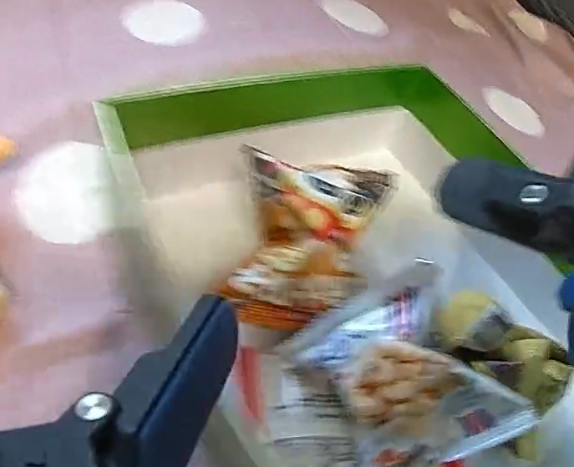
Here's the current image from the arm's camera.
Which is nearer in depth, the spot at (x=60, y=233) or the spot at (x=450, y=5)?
the spot at (x=60, y=233)

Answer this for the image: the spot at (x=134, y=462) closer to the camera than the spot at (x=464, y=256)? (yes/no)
yes

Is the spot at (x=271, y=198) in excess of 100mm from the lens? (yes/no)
yes

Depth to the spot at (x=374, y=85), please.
302mm

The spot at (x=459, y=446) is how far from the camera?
173mm

